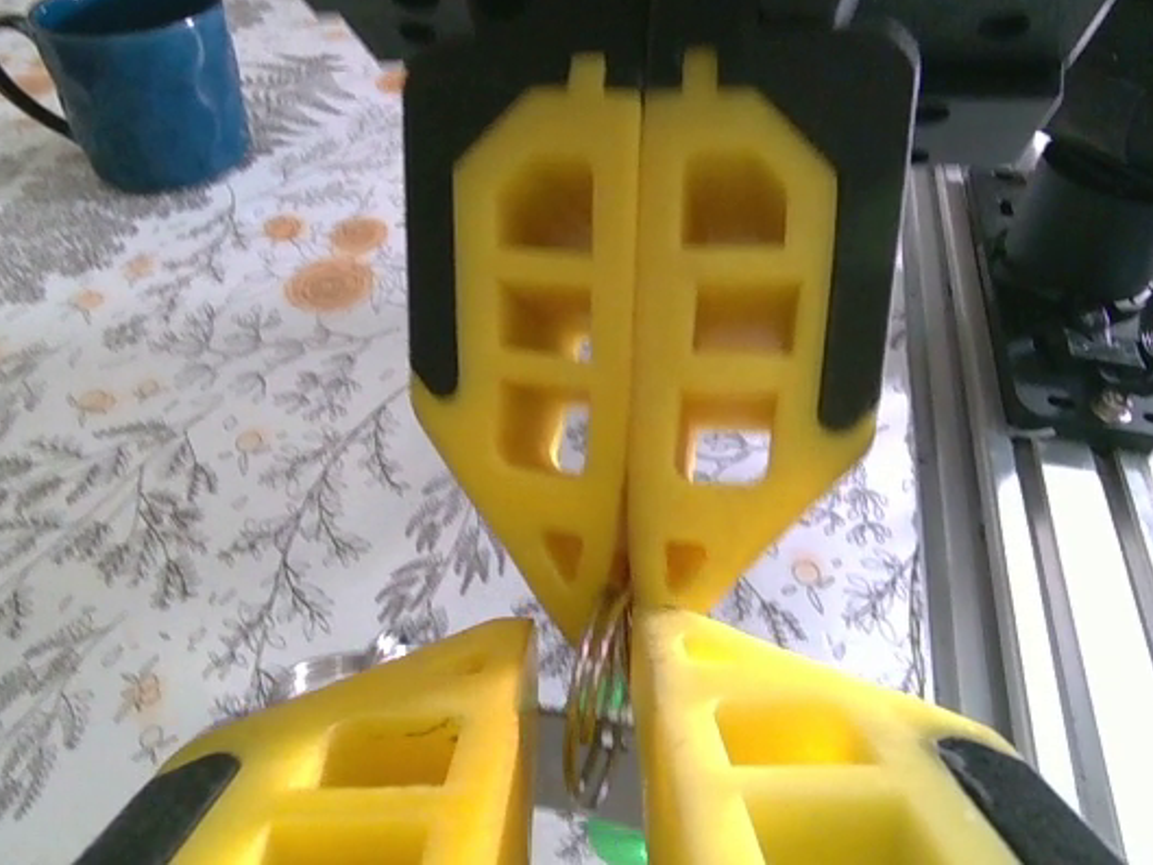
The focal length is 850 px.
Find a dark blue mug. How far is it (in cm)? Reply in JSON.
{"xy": [138, 57], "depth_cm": 38.5}
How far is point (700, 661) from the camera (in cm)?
7.8
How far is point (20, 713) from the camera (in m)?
0.234
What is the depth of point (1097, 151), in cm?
32.5
